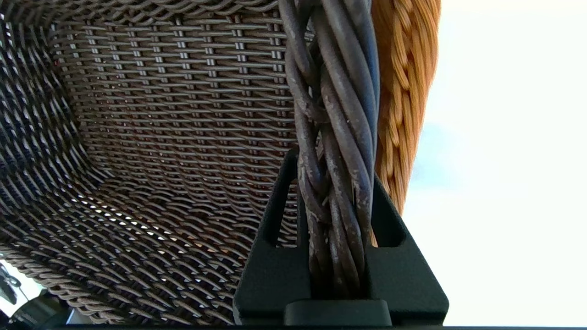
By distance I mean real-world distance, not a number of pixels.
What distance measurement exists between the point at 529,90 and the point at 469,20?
2.42 inches

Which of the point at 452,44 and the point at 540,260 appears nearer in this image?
the point at 452,44

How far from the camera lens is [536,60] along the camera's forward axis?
0.622 ft

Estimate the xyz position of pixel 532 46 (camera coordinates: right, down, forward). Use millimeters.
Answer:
(152, -77, 188)

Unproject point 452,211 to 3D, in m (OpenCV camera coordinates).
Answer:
(0.136, 0.039, 0.253)

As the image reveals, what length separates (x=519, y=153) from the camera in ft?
0.703

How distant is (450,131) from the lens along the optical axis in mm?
228

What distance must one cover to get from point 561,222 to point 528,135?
0.074m

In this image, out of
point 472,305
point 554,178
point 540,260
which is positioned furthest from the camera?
point 472,305

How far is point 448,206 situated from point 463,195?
0.052 ft

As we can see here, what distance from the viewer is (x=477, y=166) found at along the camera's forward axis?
0.756 feet

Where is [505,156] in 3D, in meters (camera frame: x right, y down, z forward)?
(0.157, -0.008, 0.219)

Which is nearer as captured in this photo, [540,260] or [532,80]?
[532,80]

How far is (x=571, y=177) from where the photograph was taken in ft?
0.677

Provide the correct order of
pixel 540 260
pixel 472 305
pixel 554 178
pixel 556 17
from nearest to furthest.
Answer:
pixel 556 17 < pixel 554 178 < pixel 540 260 < pixel 472 305

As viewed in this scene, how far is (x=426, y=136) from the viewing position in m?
0.238

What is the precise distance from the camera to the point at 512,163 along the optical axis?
0.718 ft

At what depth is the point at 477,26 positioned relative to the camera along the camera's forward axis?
0.642 ft

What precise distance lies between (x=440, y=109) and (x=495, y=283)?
0.166 meters

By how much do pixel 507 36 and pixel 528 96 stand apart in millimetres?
43

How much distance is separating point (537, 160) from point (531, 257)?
0.086 metres

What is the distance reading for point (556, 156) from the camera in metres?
0.206

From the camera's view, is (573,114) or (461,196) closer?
(573,114)
